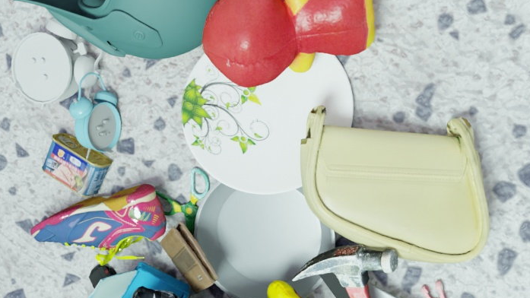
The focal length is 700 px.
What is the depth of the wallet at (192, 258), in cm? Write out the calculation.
Edge pixels: (169, 229), (209, 287)
True span ≈ 10.2 cm
Span in pixels = √((209 - 169)² + (287 - 229)²) = 70 px
Depth = focal length · true span / span in pixels = 700 · 10.2 / 70 = 102.0 cm
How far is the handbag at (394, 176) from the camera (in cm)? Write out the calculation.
Edge pixels: (301, 184), (483, 184)
True span ≈ 22.9 cm
Span in pixels = 483 - 301 = 182 px
Depth = focal length · true span / span in pixels = 700 · 22.9 / 182 = 88.1 cm
